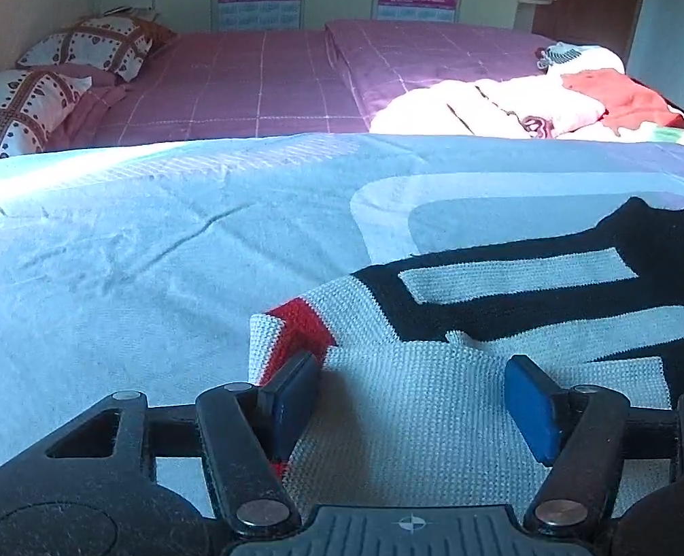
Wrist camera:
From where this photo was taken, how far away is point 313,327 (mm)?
174 mm.
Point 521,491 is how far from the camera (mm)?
117 mm.
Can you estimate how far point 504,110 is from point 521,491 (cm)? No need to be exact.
103 cm.
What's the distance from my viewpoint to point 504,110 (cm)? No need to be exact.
101 cm.
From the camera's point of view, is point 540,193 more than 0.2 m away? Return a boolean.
True
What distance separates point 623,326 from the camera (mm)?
183 mm.
